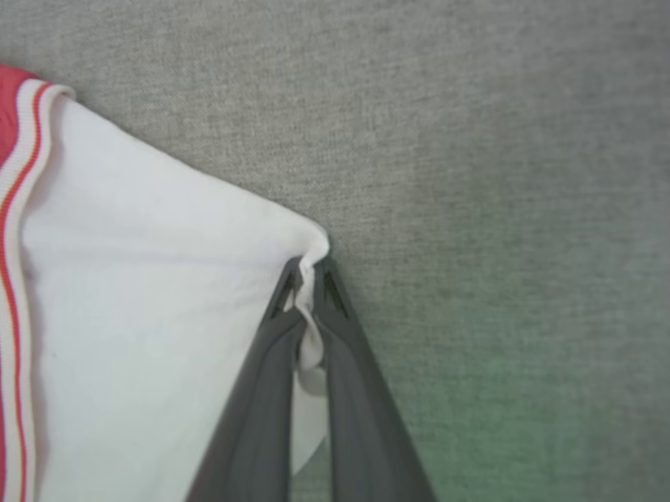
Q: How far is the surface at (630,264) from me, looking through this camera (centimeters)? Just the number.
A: 8.0
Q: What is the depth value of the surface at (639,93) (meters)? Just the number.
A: 0.079
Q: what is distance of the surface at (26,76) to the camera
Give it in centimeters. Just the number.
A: 9.5
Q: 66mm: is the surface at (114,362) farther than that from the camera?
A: Yes
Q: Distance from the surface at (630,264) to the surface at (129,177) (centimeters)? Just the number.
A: 13.1
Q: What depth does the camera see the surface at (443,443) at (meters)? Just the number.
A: 0.090
